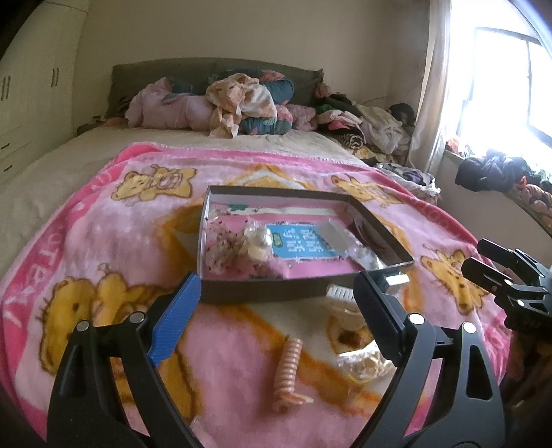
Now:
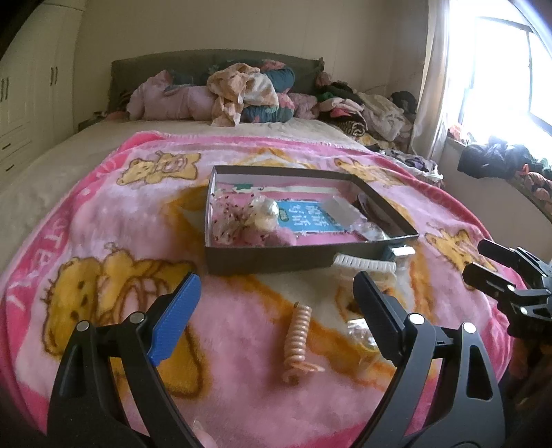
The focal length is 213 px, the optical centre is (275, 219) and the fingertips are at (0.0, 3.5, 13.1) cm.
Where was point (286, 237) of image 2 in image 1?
[279, 268]
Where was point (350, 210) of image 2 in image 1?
[345, 235]
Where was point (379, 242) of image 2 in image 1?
[373, 271]
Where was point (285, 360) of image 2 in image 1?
[275, 391]
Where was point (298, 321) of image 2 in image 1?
[289, 354]
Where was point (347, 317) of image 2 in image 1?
[338, 348]
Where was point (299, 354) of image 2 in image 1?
[288, 386]
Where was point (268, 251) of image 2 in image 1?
[260, 283]
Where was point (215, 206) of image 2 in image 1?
[209, 231]
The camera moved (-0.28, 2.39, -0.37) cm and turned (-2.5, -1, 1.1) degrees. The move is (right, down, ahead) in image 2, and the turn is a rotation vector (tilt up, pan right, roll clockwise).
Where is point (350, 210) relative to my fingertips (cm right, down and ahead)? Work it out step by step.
In image 1: (345, 235)
Lens distortion: too large to triangulate
Depth by eye ~ 33.2 cm
Right of the camera ~ 12.1 cm
Down from the camera ~ -1.4 cm
Offset = (right, down, depth) - fingertips = (12.1, -1.4, 33.2) - (0.0, 3.5, 13.1) = (12.1, -4.9, 20.1) cm
Between the fingers? no
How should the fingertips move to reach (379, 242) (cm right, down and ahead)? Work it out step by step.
In image 1: (373, 271)
Lens distortion: too large to triangulate
Depth by eye ~ 24.4 cm
Right of the camera ~ 13.1 cm
Down from the camera ~ 2.9 cm
Offset = (right, down, depth) - fingertips = (13.1, 2.9, 24.4) - (0.0, 3.5, 13.1) = (13.1, -0.6, 11.3) cm
Between the fingers? no
